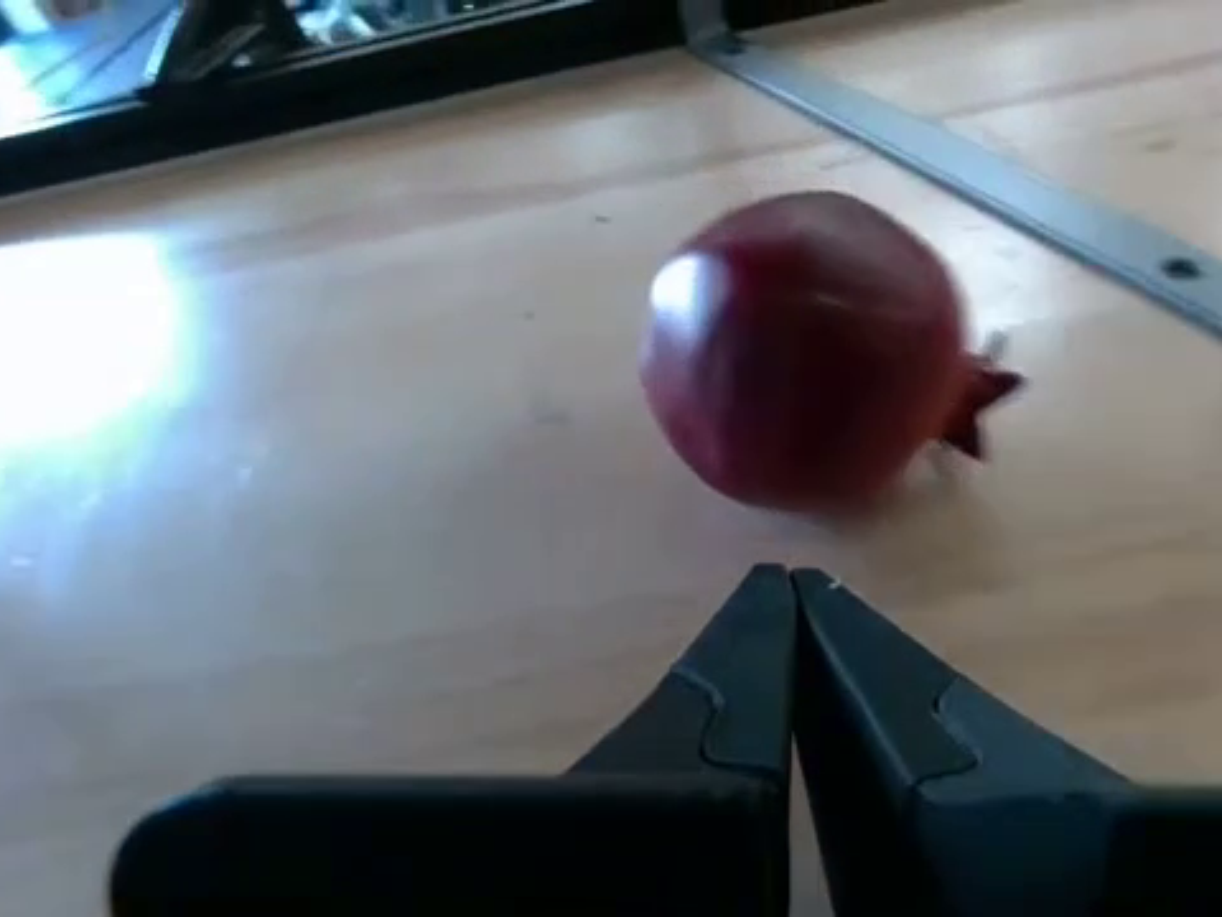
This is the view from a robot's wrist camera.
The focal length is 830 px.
1. 0.81 in: is the small round red toy fruit wider than that?
yes
2. From this vantage point, how far off is the small round red toy fruit? Roughly is fine.
Depth: 4 in.
